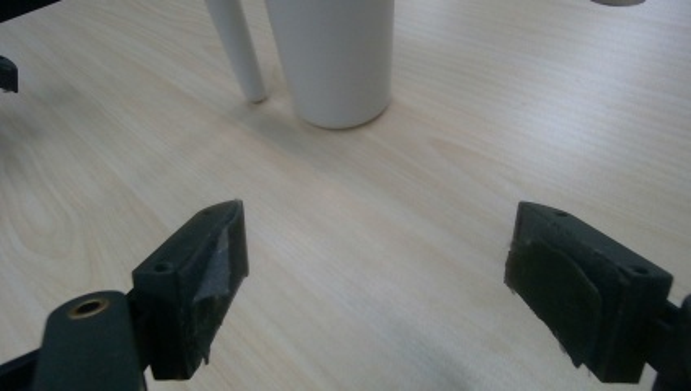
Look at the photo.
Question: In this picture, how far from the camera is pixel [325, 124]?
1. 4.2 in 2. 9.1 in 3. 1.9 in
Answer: 2.

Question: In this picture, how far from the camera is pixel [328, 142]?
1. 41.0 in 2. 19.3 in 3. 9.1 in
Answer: 3.

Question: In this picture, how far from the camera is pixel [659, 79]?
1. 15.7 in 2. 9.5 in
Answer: 2.

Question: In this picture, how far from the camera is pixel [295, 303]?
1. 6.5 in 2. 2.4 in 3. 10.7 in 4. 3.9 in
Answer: 1.

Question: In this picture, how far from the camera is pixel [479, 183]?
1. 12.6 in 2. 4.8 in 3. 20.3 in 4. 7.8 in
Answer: 4.

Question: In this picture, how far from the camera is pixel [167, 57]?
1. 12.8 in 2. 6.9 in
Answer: 1.

